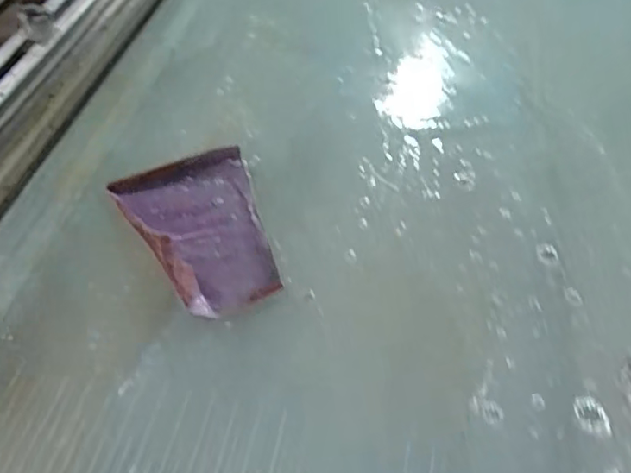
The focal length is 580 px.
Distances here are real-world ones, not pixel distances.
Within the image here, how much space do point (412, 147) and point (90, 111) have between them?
398 millimetres

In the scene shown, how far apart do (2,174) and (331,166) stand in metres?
0.37

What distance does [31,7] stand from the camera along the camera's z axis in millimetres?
719

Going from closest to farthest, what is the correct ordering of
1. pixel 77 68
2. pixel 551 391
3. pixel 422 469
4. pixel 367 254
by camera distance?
1. pixel 422 469
2. pixel 551 391
3. pixel 367 254
4. pixel 77 68

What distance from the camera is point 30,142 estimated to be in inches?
26.63

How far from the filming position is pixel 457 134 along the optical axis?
2.318 ft

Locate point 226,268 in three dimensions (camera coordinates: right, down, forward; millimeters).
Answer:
(-88, 32, 571)

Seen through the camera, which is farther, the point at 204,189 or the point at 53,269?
the point at 204,189

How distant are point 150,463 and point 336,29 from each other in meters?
0.80

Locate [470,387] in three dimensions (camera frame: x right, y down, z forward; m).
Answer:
(0.130, 0.128, 0.504)

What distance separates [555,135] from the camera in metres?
0.72

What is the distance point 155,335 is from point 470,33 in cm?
62.3

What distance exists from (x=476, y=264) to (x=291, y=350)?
0.673 ft

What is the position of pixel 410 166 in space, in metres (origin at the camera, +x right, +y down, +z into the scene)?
(0.108, -0.081, 0.679)

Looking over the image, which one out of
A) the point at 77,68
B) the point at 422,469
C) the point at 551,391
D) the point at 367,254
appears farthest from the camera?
the point at 77,68

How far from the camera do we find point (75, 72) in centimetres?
75.0

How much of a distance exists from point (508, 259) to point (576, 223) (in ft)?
0.35

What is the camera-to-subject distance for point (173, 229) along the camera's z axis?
591 mm

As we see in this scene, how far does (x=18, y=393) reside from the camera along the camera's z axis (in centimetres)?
46.1

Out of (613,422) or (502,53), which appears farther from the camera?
(502,53)

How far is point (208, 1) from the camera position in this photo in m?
0.82

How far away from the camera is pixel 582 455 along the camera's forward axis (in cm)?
48.1
